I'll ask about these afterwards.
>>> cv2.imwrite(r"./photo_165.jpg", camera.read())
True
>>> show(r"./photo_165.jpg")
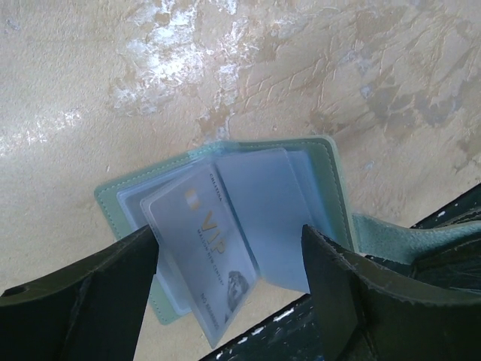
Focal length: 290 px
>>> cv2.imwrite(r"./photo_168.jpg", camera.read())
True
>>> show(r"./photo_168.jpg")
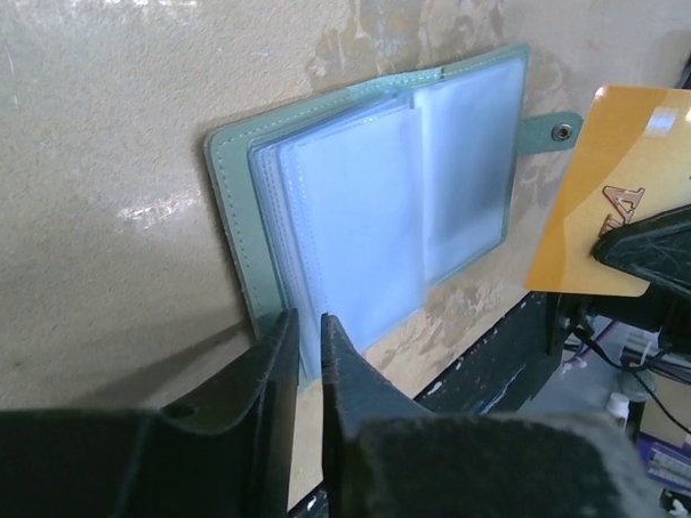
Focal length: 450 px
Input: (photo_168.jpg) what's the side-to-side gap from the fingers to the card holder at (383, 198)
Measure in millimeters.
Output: I'd say 28 mm right.
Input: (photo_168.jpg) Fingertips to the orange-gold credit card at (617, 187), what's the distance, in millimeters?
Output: About 129 mm straight-line.
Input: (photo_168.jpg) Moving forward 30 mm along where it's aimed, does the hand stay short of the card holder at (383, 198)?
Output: Yes.
